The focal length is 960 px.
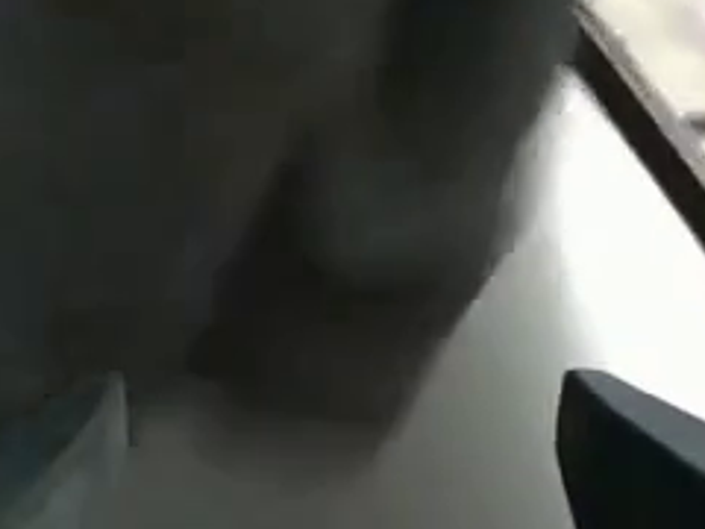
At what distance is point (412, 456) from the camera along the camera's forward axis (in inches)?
15.87

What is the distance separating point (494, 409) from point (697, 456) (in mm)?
355

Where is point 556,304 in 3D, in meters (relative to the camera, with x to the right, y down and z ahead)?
(0.101, 0.020, 0.492)

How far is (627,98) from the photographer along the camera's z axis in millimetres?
619

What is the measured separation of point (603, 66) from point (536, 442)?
0.30 metres

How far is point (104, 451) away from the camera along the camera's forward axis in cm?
9.0

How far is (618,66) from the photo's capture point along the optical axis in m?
0.63

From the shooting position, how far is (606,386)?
10.2 cm

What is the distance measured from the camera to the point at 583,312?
0.49m

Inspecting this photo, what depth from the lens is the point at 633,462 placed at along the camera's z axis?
91mm

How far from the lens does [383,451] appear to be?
400 mm

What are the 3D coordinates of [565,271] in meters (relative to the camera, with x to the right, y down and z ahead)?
(0.110, 0.004, 0.511)

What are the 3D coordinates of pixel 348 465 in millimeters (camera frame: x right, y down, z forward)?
(-3, 81, 390)

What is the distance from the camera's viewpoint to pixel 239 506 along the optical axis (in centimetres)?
36.2
